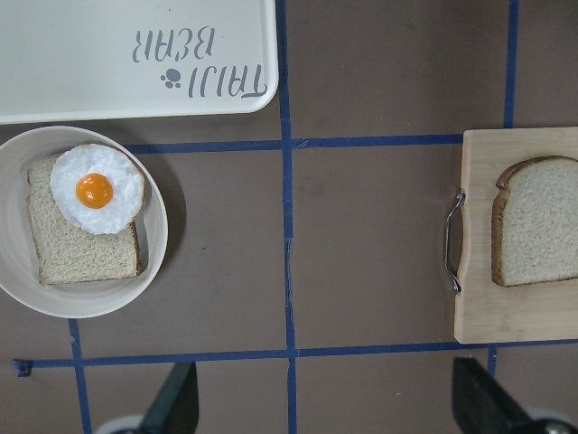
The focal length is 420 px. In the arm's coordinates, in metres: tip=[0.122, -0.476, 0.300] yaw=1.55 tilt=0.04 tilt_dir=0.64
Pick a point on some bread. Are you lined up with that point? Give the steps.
Bread: pixel (538, 222)
Spot straight below the gripper: (295, 235)
Offset right in the image ≈ 0.260 m
Offset up in the image ≈ 0.011 m
Image right, in the arm's axes = (cos(yaw), sin(yaw)) = (cos(1.55), sin(1.55)) = (0.021, 1.000)
Image up, in the arm's axes = (-sin(yaw), cos(yaw)) = (-1.000, 0.021)
Move = offset right × image right + offset up × image up = 0.260 × (0.021, 1.000) + 0.011 × (-1.000, 0.021) = (-0.006, 0.260) m
New position = tip + move = (0.122, -0.476) + (-0.006, 0.260) = (0.116, -0.216) m
Distance to move = √((-0.006)² + 0.260²) = 0.260 m
Lined up (within 0.02 m)? 0.260 ≥ 0.02, so no
